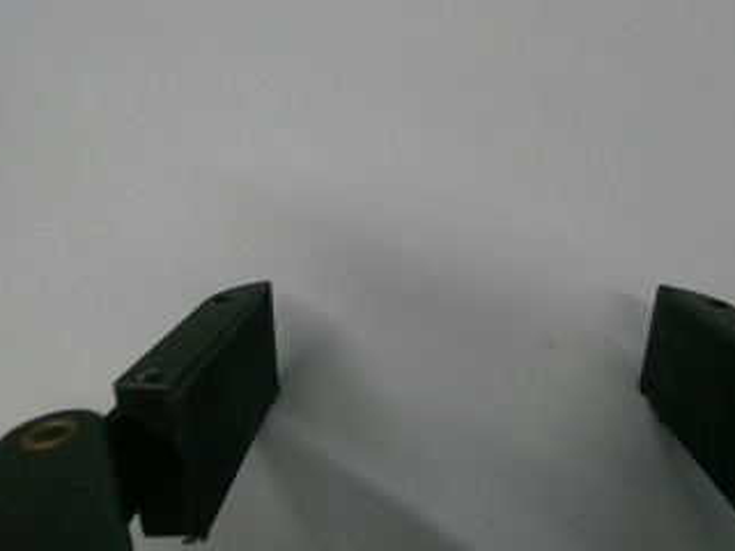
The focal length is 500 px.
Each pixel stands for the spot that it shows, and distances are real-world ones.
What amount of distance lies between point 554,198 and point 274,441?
0.283ft

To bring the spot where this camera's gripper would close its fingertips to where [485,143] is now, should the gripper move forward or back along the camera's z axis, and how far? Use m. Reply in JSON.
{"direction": "forward", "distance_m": 0.021}

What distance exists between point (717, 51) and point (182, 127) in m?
0.161

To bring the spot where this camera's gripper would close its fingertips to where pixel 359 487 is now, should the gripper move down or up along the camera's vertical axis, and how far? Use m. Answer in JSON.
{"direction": "down", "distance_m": 0.033}

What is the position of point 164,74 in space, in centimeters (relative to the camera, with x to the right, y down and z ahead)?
(-6.1, -6.0, 15.5)

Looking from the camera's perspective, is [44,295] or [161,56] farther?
[161,56]

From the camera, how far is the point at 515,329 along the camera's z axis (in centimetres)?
10.6

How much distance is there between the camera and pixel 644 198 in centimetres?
12.0

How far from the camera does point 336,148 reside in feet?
0.445

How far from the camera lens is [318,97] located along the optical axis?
146mm

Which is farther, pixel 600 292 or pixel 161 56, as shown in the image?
pixel 161 56

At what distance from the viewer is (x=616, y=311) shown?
4.18 inches

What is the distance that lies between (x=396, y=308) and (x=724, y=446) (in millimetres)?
65

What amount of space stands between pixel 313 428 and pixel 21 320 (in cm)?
7.1

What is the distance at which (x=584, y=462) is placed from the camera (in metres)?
0.092

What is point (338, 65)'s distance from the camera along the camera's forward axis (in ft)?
0.499

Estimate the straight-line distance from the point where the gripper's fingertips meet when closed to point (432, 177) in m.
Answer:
0.036

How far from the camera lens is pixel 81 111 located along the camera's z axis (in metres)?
0.150

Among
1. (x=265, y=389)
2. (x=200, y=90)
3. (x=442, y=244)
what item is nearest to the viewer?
(x=265, y=389)

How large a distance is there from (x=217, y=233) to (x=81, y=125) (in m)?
0.058

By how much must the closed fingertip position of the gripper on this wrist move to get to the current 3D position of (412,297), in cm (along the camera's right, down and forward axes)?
(-0.8, -0.2, 0.1)

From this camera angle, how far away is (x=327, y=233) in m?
0.122

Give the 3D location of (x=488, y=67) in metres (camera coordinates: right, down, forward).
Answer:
(0.036, -0.062, 0.147)

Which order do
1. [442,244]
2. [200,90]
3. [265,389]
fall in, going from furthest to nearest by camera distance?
[200,90], [442,244], [265,389]

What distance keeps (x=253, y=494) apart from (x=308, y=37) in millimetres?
133

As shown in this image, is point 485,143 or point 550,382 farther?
point 485,143

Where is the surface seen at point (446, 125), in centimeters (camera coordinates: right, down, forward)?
(2.2, -4.2, 13.7)
